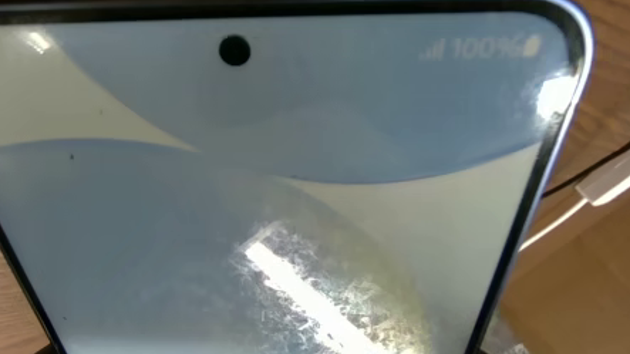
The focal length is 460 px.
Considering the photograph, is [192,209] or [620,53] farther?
[620,53]

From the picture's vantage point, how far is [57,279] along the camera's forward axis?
0.068 metres

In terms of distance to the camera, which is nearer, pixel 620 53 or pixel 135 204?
pixel 135 204

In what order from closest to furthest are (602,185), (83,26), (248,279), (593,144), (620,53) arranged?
(83,26), (248,279), (620,53), (593,144), (602,185)

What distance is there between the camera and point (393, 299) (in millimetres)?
74

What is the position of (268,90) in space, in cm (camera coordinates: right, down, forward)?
(-0.6, -1.0, 5.5)

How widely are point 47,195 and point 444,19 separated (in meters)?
0.055

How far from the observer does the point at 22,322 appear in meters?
0.168

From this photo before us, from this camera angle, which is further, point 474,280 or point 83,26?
point 474,280

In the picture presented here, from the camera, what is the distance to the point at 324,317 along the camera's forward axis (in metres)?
0.076

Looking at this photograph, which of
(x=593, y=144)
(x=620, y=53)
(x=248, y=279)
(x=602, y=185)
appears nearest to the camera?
(x=248, y=279)

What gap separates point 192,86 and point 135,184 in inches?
0.65

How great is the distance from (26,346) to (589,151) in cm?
42.4

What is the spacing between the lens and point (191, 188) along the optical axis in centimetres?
6.2

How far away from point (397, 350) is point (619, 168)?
18.70 inches

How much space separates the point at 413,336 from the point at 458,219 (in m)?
0.025

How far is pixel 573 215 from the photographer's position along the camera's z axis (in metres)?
0.647

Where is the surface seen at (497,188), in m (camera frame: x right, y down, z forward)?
(0.024, 0.002, 0.065)

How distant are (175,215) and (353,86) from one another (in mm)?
30

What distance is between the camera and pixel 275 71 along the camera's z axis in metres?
0.054

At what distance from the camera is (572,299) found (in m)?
0.862

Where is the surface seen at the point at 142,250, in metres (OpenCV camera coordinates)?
(-0.026, 0.011, 0.067)

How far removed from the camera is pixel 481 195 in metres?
0.065
